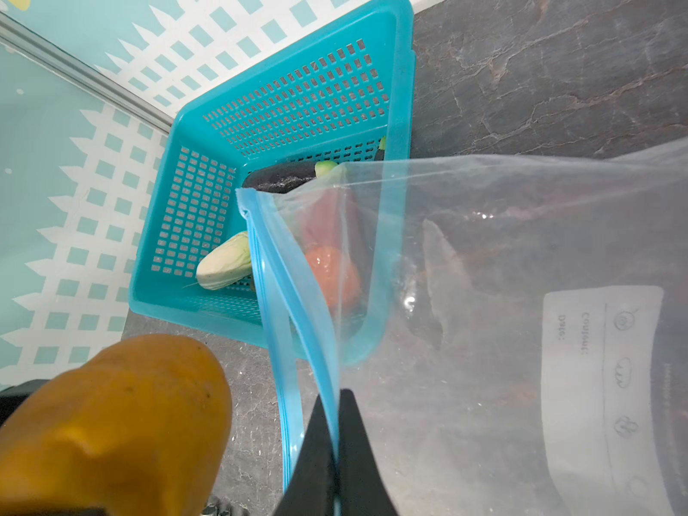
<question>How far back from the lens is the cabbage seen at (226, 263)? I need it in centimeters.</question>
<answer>35.3 cm</answer>
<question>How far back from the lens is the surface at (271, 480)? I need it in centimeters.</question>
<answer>30.9 cm</answer>
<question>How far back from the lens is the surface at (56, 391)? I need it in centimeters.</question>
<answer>8.8 cm</answer>
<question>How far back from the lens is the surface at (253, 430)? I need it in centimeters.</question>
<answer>33.7 cm</answer>
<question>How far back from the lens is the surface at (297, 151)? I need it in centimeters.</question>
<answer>39.3 cm</answer>
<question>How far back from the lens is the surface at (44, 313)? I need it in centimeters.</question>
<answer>53.4 cm</answer>
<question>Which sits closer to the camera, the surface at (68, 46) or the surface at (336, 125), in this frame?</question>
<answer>The surface at (336, 125)</answer>
